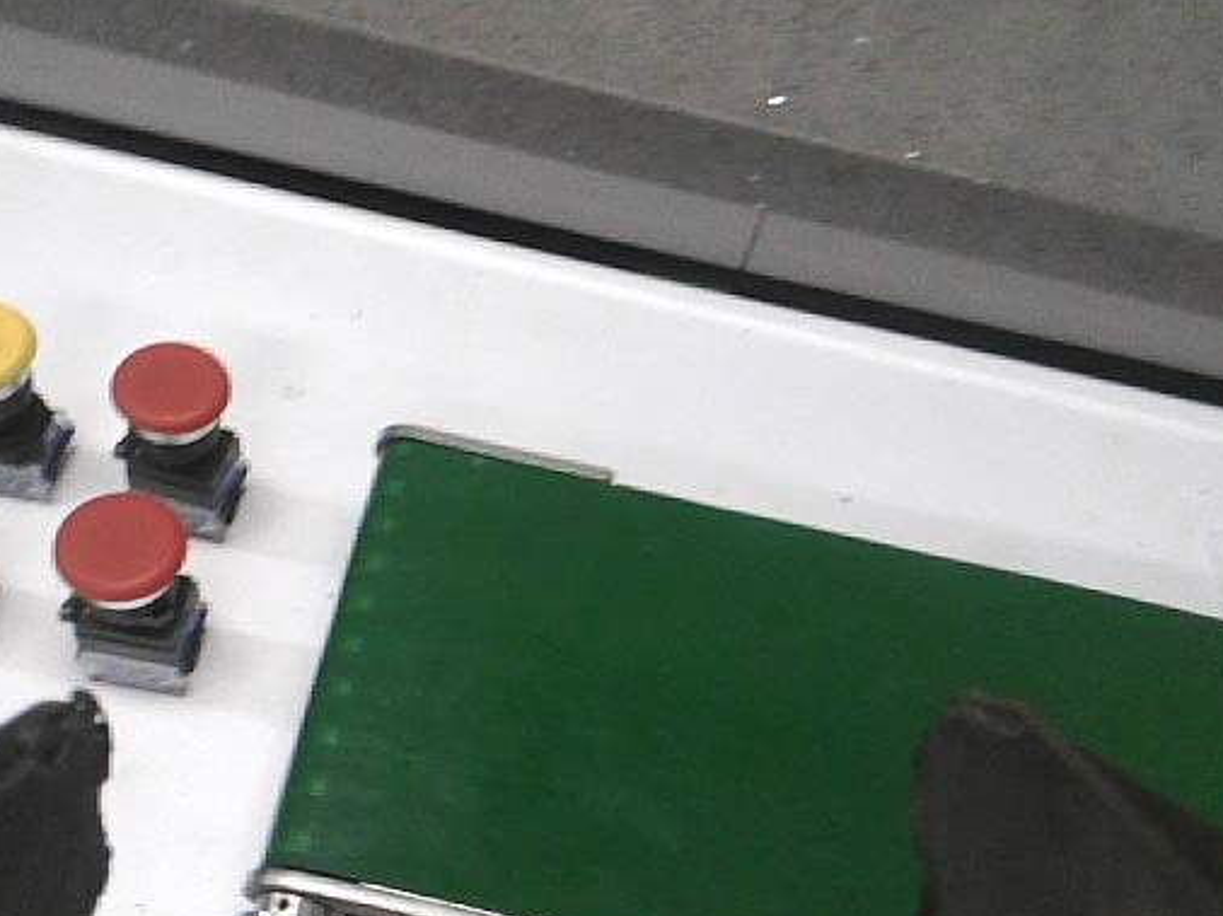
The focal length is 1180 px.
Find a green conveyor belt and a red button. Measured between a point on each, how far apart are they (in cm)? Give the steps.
Green conveyor belt: pixel (610, 711), depth ≈ 35.3 cm
Red button: pixel (122, 547), depth ≈ 35.2 cm
Difference in the image plane ≈ 15.3 cm
Depth difference = 35.3 − 35.2 = 0.1 cm
Distance = √(difference in the image plane² + depth difference²) = √(15.3² + 0.1²) = 15.3 cm
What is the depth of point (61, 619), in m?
0.376
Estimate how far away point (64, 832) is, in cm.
9.3
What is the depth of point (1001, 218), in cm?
49.1
